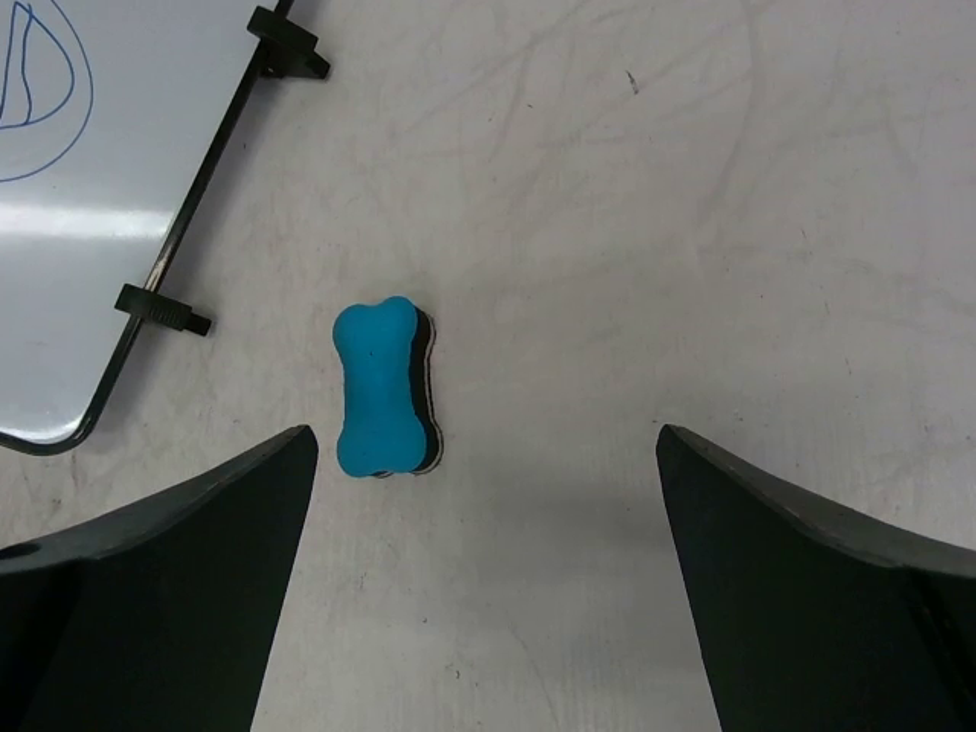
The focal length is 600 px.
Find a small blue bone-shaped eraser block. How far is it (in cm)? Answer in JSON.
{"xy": [391, 435], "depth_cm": 23.6}
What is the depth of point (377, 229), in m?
0.285
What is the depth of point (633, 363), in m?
0.229
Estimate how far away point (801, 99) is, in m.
0.239
